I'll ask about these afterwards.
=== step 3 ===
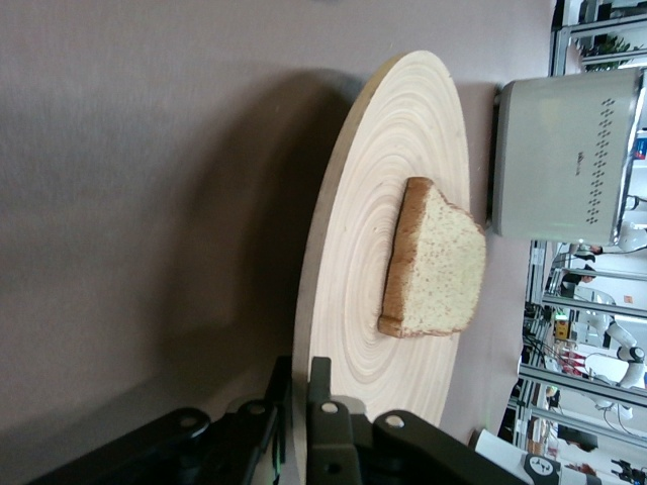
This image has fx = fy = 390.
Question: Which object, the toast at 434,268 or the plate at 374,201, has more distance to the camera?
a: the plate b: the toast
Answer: b: the toast

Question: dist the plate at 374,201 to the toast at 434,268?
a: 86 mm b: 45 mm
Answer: a: 86 mm

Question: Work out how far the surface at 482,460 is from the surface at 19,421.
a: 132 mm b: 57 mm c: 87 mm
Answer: a: 132 mm

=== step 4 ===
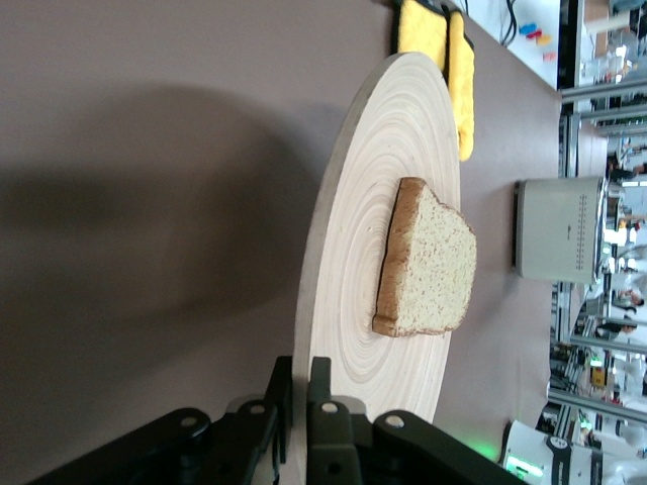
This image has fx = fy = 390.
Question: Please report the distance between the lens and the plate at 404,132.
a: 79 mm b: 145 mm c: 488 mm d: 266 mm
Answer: d: 266 mm

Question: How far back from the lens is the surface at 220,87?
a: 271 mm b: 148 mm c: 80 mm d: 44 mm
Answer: a: 271 mm

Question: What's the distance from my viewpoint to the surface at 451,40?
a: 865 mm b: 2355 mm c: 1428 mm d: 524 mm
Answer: d: 524 mm

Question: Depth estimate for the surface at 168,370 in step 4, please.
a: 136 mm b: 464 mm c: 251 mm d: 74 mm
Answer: c: 251 mm

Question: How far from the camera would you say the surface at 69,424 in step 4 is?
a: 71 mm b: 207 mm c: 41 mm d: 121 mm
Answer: b: 207 mm

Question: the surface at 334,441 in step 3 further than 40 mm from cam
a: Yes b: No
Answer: a: Yes

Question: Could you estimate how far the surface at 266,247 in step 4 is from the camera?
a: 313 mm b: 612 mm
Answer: a: 313 mm

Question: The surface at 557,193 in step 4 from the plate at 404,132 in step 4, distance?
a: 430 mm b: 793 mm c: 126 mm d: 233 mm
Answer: b: 793 mm

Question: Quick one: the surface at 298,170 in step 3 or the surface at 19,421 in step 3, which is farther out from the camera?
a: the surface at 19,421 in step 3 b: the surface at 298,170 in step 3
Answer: b: the surface at 298,170 in step 3

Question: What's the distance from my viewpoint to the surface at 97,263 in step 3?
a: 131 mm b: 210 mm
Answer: a: 131 mm

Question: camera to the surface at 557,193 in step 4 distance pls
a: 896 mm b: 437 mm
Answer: a: 896 mm

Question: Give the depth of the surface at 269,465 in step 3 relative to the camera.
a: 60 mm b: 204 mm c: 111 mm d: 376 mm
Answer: c: 111 mm

